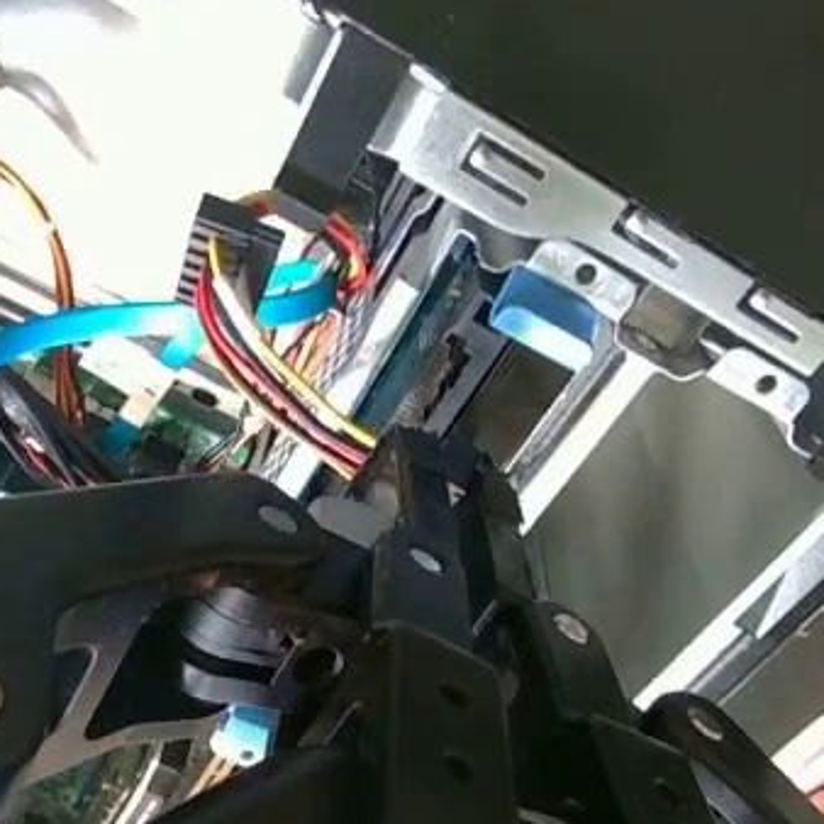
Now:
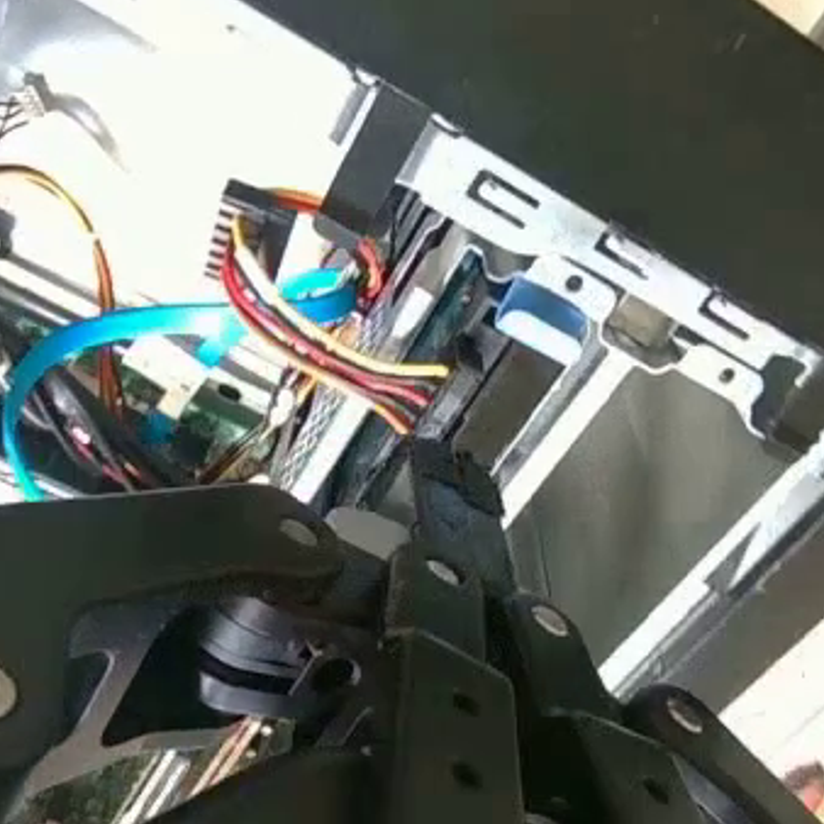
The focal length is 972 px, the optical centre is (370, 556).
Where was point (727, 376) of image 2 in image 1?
[767, 385]
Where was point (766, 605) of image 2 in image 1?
[809, 650]
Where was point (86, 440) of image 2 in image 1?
[40, 450]
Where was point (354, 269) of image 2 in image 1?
[333, 260]
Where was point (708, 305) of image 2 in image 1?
[749, 300]
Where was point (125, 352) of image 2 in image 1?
[83, 353]
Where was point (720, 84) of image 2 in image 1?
[772, 21]
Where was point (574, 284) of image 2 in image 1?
[585, 274]
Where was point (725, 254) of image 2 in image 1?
[772, 237]
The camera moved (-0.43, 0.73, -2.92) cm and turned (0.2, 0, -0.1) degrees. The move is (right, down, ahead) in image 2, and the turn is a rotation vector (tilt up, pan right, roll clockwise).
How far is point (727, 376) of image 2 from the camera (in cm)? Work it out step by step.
Same point in image 1: (767, 385)
Lens distortion: small
With the camera's turn undone = (767, 385) rotated by (-0.2, 0, 0.1) degrees = (767, 389)
Shift in x = 767 − 727 = 40 px
Pixels from centre = 767 − 370 = 397 px
Depth = (focal length × move right − pixels from centre × move ahead) ÷ shift = (972 × (-0.43) − 397 × (-2.92)) ÷ 40 = (-417.96 − (-1159.24)) ÷ 40 = 741.28 ÷ 40 = 18.5 cm
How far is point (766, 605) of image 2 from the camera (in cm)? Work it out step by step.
Same point in image 1: (809, 650)
Lens distortion: small
With the camera's turn undone = (809, 650) rotated by (-0.2, 0, 0.1) degrees = (809, 654)
Shift in y = 654 − 605 = 49 px
Pixels from centre = 654 − 556 = 98 px
Depth = (focal length × move down − pixels from centre × move ahead) ÷ shift = (972 × 0.73 − 98 × (-2.92)) ÷ 49 = (709.56 − (-286.16)) ÷ 49 = 995.72 ÷ 49 = 20.3 cm
